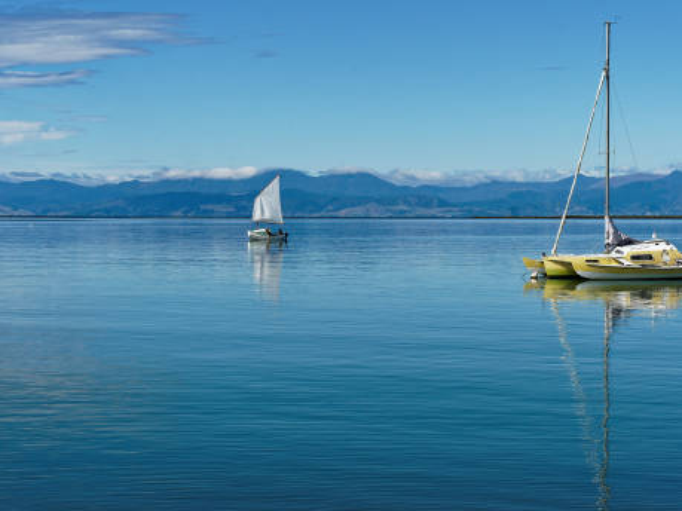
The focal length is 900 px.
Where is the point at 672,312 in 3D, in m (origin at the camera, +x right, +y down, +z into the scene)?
(19.30, 3.34, 51.65)

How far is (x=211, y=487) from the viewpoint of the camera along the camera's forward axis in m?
18.4

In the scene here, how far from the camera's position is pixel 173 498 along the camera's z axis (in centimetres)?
1778

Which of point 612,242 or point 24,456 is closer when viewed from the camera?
point 24,456

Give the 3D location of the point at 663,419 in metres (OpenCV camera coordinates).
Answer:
(8.61, 4.39, 23.68)

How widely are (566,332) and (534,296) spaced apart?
19874mm

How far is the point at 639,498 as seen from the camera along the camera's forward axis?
17.5 metres

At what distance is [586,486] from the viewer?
18268mm

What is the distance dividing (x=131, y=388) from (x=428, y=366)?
10.5 m

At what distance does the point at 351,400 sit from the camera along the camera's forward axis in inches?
1038

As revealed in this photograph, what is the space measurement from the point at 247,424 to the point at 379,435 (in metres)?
3.65

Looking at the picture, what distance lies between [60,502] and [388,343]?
22.0 m

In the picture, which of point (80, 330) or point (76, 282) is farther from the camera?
point (76, 282)

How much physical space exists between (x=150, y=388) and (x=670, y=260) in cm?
5713

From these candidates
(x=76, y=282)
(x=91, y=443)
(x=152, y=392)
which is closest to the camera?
(x=91, y=443)

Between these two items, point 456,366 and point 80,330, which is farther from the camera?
point 80,330

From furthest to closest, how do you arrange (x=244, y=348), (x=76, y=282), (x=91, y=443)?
(x=76, y=282), (x=244, y=348), (x=91, y=443)

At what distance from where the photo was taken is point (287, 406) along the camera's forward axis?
25.6m

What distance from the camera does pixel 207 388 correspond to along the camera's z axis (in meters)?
28.4

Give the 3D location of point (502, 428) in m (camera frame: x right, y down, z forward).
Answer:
(4.13, 4.41, 22.80)

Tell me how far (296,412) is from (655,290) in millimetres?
49767

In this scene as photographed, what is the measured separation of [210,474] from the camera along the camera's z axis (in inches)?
759

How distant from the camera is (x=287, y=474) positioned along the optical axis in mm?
19199
